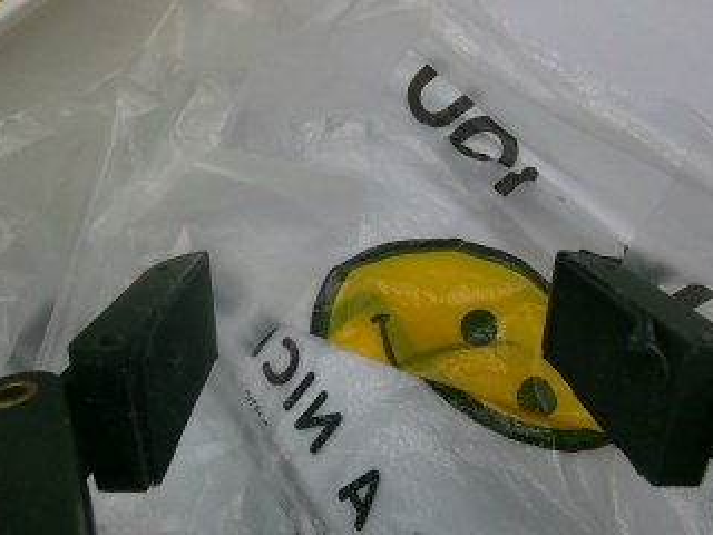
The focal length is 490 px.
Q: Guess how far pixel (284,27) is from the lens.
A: Estimated at 14.2 centimetres.
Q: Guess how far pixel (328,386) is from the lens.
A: Estimated at 15.7 centimetres.
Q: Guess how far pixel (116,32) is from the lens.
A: Estimated at 14.9 centimetres.
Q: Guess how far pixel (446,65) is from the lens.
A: Estimated at 18.7 centimetres.
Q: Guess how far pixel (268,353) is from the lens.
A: Estimated at 16.3 centimetres.
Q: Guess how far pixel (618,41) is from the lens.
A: Estimated at 19.7 centimetres.
